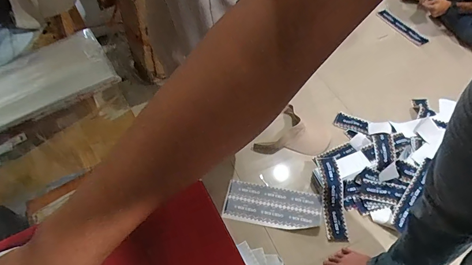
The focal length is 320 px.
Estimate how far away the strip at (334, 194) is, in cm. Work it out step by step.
Endpoints: (327, 157), (340, 242)
Real size ≈ 32.2 cm
Size in pixels = sqrt((340 - 327)^2 + (242 - 157)^2) = 86 px
Distance from the camera = focal length * real size / size in pixels = 320 * 32.2 / 86 = 119.8 cm
